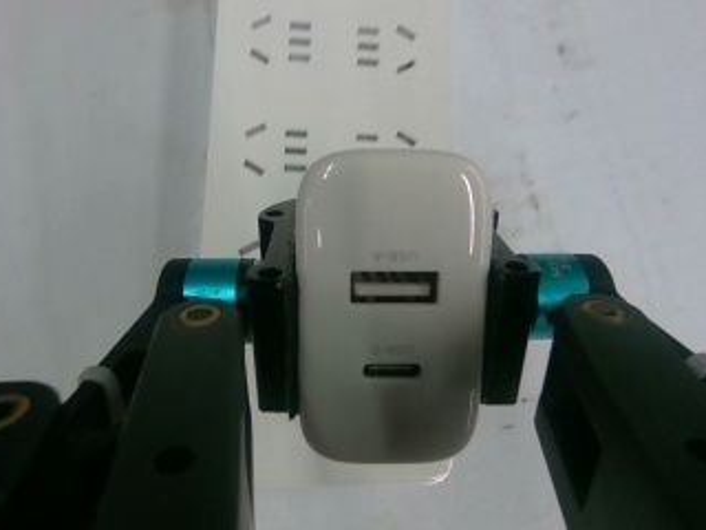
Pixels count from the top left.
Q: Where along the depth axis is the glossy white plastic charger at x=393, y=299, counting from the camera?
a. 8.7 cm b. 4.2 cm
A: a
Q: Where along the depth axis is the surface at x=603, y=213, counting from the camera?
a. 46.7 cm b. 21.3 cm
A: b
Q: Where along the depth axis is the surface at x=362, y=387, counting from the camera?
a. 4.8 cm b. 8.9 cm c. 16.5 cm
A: b
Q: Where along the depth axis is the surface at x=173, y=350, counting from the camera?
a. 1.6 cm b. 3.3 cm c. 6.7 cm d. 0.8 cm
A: c
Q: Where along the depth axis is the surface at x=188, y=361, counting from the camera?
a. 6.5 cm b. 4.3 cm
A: a
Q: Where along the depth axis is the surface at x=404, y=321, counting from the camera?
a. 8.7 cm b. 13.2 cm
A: a
